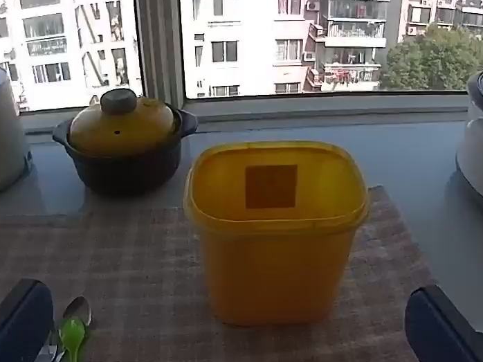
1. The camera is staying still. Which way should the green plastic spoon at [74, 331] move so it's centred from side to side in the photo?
Right
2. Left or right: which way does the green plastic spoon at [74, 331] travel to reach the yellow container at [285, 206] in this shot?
Right
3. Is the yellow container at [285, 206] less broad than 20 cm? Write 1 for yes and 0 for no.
1
